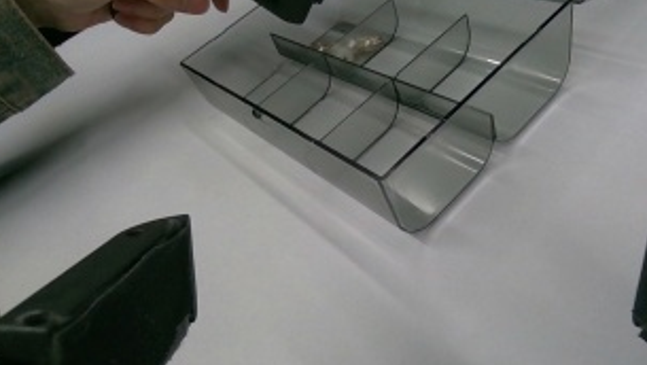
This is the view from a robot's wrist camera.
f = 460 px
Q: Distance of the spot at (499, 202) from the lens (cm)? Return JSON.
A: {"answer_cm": 19.1}
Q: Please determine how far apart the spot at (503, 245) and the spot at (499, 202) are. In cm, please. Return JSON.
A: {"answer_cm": 2.2}
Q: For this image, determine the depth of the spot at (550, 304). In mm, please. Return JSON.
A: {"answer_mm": 154}
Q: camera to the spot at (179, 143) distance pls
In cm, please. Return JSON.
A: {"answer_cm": 31.7}
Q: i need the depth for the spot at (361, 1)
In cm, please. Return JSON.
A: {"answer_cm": 31.4}
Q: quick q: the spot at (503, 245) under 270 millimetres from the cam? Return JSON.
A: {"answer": true}
